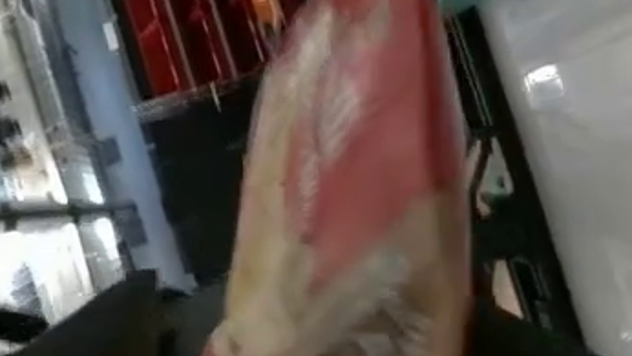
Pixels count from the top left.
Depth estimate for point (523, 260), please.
21.7 in

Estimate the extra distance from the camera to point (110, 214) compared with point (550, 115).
157.6 in

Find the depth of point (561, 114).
18.2 in

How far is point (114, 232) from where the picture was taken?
176.7 in

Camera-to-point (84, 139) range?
174.1 in

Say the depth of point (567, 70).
17.3 in

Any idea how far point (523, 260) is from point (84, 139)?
172.0 in

